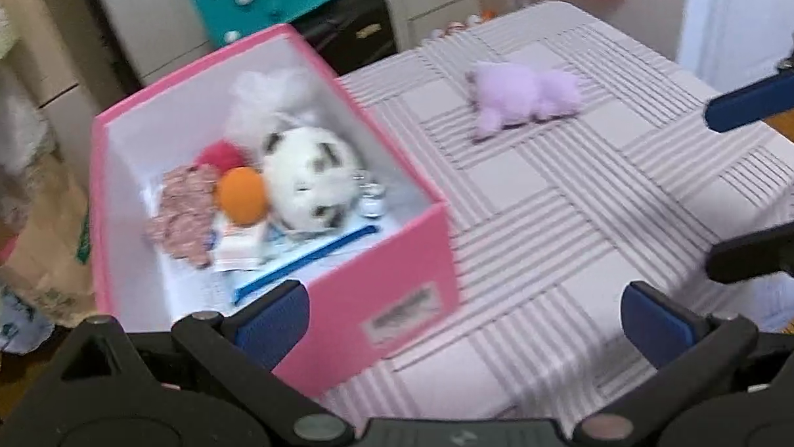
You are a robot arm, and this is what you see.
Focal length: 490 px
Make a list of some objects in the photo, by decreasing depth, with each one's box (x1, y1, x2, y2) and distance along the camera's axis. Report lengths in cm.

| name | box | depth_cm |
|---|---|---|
| purple plush toy | [468, 62, 582, 141] | 44.1 |
| red ball | [194, 140, 250, 176] | 41.0 |
| pink fuzzy scrunchie | [147, 165, 219, 268] | 35.7 |
| orange ball | [215, 167, 268, 227] | 33.3 |
| white panda plush toy | [262, 127, 360, 233] | 32.8 |
| pink storage box | [91, 25, 458, 397] | 25.7 |

